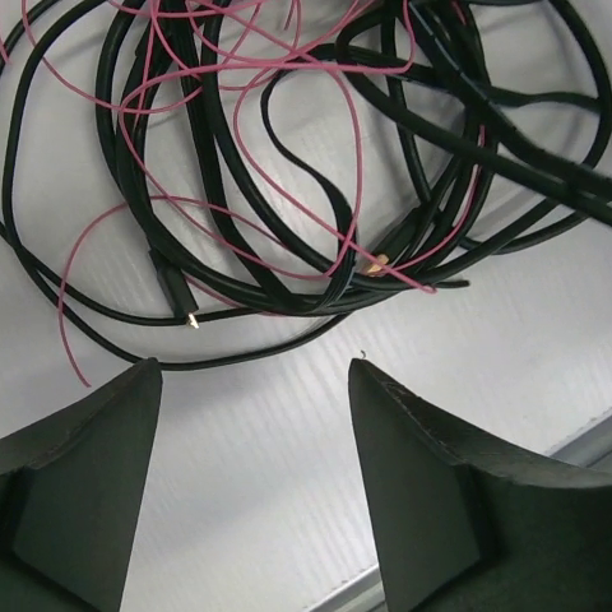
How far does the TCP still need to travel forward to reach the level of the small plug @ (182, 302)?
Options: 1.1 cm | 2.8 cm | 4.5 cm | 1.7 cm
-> 4.5 cm
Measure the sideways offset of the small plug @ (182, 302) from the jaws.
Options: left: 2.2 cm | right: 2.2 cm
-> left: 2.2 cm
